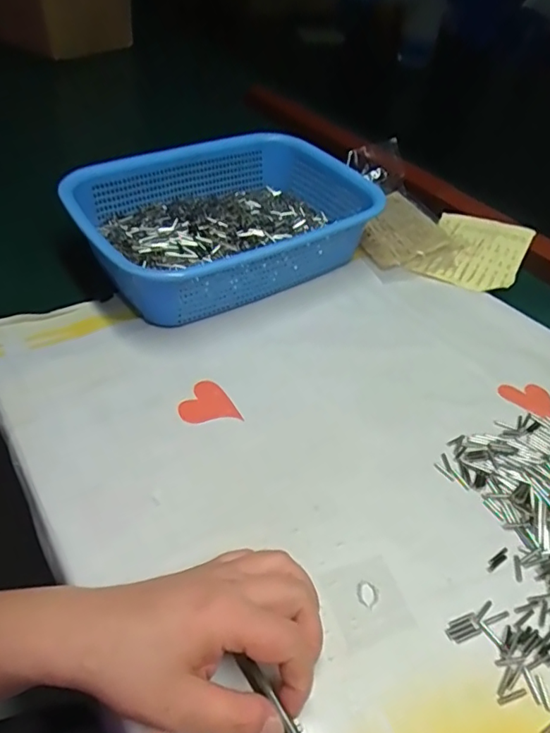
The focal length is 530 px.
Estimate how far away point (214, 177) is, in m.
0.494
